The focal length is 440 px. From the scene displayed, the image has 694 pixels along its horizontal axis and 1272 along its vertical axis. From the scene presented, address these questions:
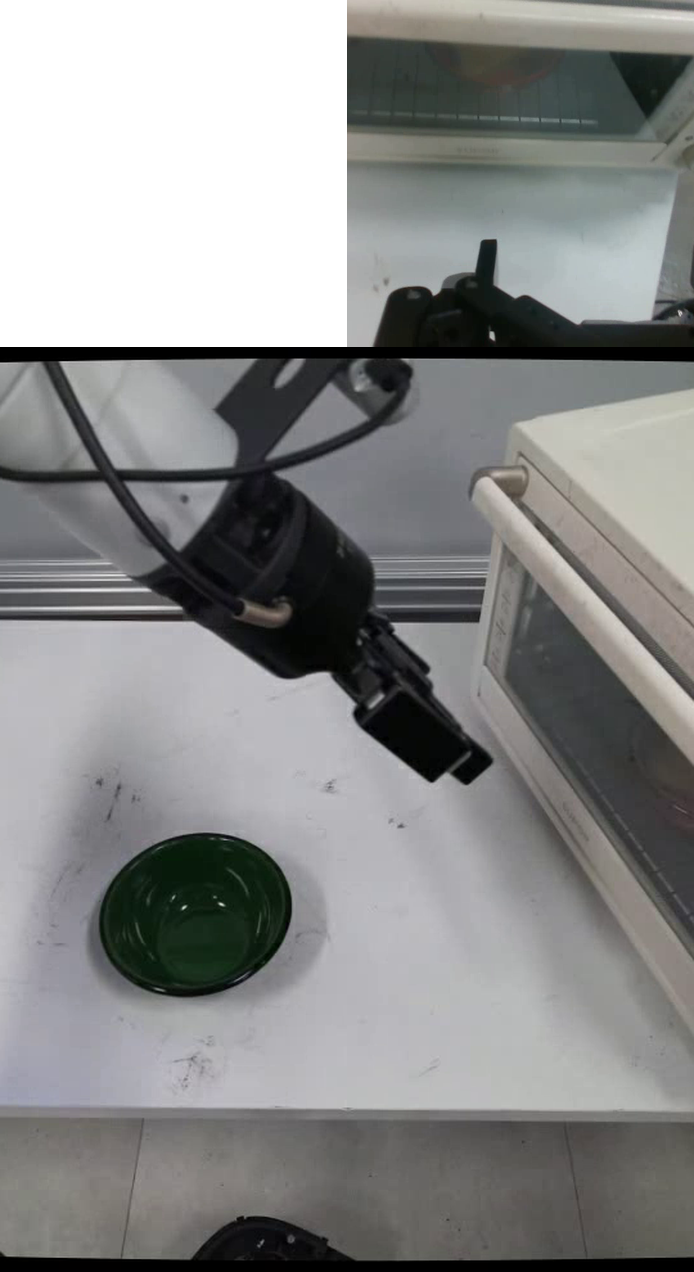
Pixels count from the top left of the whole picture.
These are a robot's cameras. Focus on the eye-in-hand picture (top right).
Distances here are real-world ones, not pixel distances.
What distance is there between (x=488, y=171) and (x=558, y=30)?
297 millimetres

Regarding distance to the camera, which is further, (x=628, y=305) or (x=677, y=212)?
(x=677, y=212)

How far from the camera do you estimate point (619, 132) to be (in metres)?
0.452

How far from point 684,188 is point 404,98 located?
0.943 meters

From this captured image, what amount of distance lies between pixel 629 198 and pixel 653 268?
84mm

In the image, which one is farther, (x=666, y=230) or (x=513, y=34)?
(x=666, y=230)

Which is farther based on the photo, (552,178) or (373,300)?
(552,178)

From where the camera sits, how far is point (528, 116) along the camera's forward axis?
51.9 cm

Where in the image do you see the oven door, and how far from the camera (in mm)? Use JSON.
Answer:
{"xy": [468, 95], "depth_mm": 493}

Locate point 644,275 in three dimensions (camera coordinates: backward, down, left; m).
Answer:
(-0.484, 0.113, -0.136)

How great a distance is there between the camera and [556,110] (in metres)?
0.514

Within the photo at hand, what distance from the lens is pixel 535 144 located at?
1.489ft

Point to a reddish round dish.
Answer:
(494, 64)

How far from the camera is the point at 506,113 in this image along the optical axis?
518 millimetres

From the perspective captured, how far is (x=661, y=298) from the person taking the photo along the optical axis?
3.486ft

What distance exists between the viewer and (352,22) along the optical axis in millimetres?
220

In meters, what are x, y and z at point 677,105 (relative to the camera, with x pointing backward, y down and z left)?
(-0.401, -0.062, -0.142)

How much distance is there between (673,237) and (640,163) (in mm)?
715

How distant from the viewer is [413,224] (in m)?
0.476
